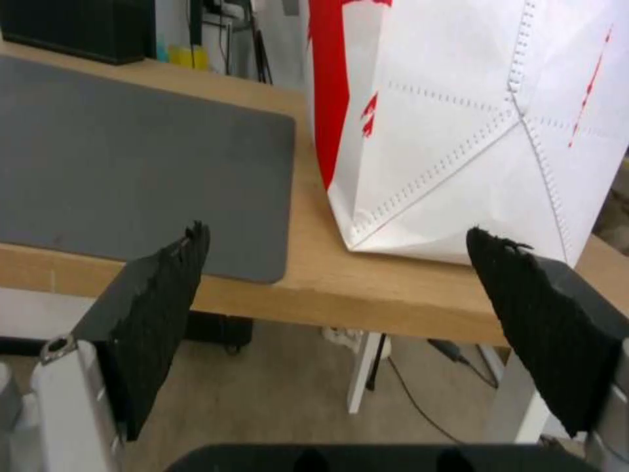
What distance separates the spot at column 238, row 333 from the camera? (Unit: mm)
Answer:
1191 millimetres
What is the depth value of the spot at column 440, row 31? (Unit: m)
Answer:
0.198 metres
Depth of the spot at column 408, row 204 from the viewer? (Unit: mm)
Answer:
225 millimetres
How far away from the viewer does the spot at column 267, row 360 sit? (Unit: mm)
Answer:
1182 millimetres
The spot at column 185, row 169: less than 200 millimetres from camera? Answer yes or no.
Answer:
No
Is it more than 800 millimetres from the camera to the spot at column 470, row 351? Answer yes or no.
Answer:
Yes
